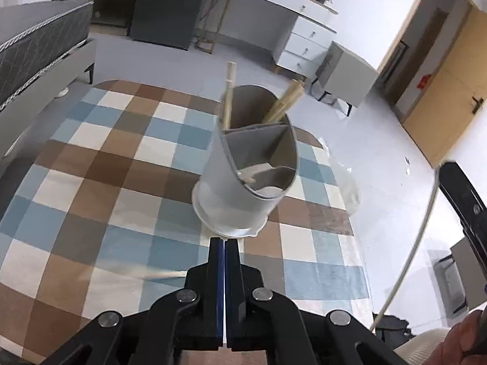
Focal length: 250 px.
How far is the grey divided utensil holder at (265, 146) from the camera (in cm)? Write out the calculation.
Actual span ≈ 11.3 cm
Edge pixels: (209, 151), (294, 177)
Span in pixels = sqrt((294 - 209)^2 + (177 - 151)^2) = 89 px
Distance = focal length * actual span / span in pixels = 250 * 11.3 / 89 = 31.7 cm
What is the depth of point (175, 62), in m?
1.482
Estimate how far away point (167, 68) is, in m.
1.405
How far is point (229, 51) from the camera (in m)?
1.922
